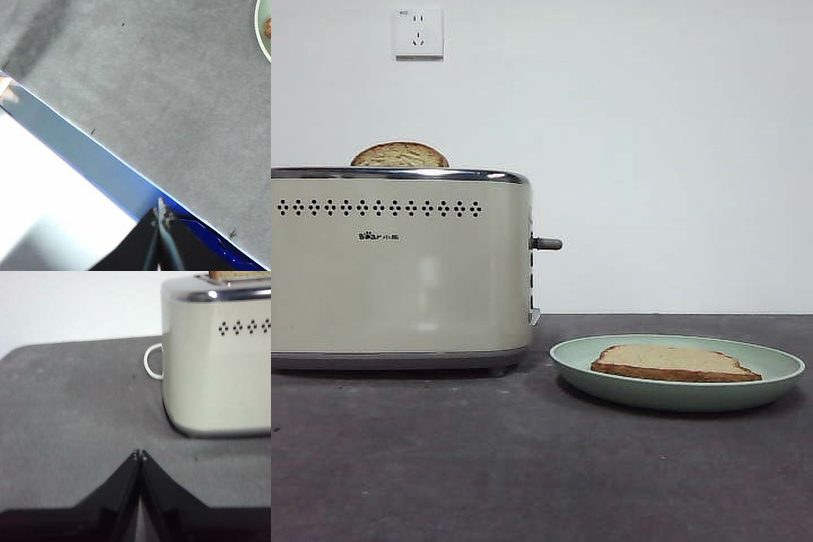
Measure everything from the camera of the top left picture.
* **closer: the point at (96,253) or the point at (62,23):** The point at (96,253)
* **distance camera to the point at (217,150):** 366 millimetres
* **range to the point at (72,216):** 425 millimetres
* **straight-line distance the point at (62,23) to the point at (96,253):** 342 millimetres
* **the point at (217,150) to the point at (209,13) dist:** 175 millimetres
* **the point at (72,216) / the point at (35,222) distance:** 56 millimetres
